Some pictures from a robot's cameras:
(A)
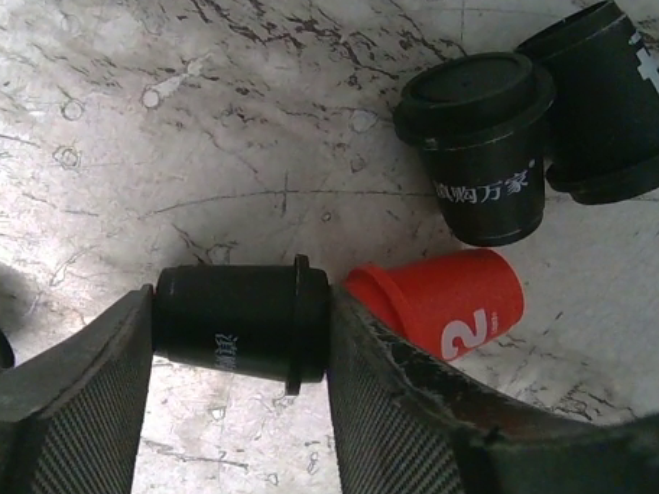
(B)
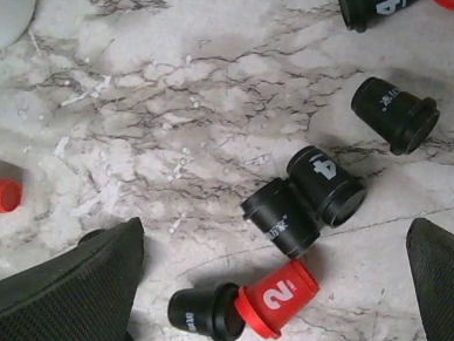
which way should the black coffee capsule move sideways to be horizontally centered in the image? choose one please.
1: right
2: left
2
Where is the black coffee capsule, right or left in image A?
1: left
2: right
2
